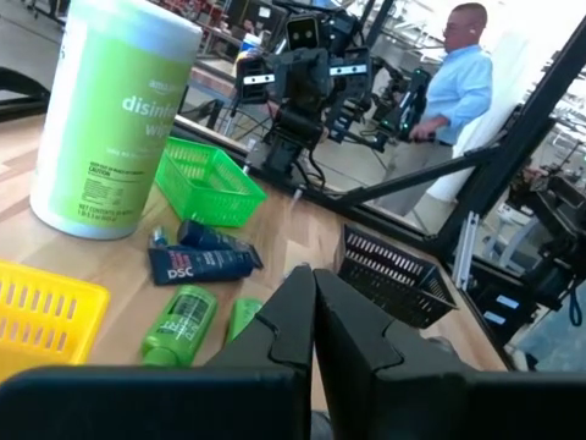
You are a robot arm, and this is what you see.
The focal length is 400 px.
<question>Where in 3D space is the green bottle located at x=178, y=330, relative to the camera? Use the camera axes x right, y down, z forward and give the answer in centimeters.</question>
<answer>(-7.2, 8.0, 29.6)</answer>
